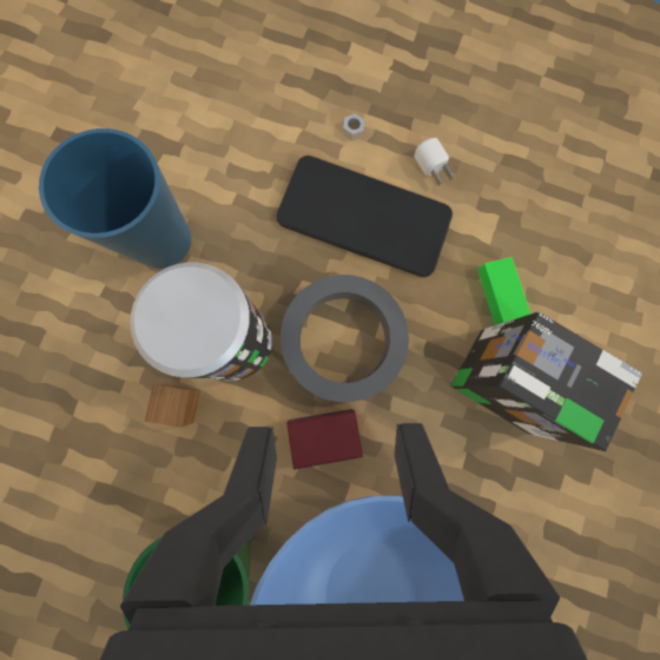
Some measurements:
The difference in camera distance, pixel (548, 294) minus the box at (548, 381), is 0.102 m.
Comparing the block at (324, 439) with the phone at (364, 216), the object at greater depth is the phone.
Looking through the camera, the cup at (112, 196) is about 0.292 m away.
